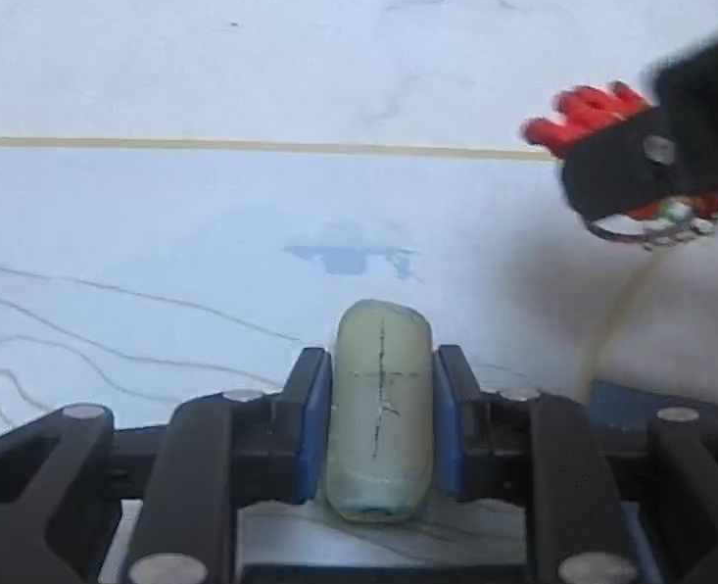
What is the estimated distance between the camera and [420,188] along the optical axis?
0.222 meters

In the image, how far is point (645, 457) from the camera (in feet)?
0.308

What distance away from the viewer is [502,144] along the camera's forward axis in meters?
0.238

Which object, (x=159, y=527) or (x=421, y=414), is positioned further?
(x=421, y=414)

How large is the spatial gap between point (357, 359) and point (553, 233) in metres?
0.094

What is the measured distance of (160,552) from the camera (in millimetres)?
67

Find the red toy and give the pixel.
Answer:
(584,114)

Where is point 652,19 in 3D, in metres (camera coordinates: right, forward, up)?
(0.136, 0.300, 0.123)

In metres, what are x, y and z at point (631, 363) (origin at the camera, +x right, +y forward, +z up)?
(0.076, 0.196, -0.021)

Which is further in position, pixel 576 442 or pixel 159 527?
pixel 576 442

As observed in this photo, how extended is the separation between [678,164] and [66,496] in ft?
0.278

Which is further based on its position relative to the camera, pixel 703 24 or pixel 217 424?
pixel 703 24

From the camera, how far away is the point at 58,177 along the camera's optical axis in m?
0.206

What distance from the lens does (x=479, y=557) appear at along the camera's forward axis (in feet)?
0.528

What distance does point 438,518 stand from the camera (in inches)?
6.50

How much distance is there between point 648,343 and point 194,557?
16.8 centimetres

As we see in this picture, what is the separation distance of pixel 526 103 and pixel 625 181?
133mm

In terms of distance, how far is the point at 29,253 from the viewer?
19.1 cm
